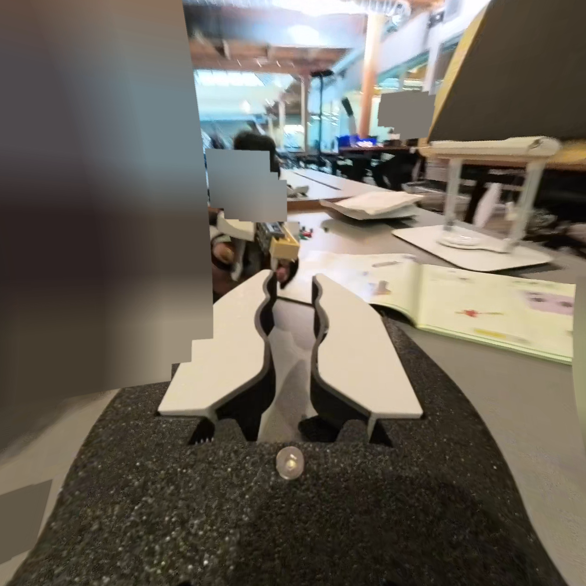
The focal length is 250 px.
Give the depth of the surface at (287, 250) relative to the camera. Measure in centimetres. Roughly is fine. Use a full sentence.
Looking through the camera, the surface at (287, 250) is about 15 cm away.
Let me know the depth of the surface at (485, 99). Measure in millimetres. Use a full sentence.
The surface at (485, 99) appears at a camera distance of 388 mm.
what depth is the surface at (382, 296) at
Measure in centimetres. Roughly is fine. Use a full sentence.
The surface at (382, 296) sits 28 cm from the camera.
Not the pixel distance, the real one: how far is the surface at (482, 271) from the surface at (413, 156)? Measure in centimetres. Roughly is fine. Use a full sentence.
Measured point to point, the surface at (482, 271) and the surface at (413, 156) are 342 cm apart.
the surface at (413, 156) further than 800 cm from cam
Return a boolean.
False
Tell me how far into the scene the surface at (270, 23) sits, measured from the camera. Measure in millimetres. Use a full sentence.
Relative to the camera, the surface at (270, 23) sits at a depth of 4029 mm.
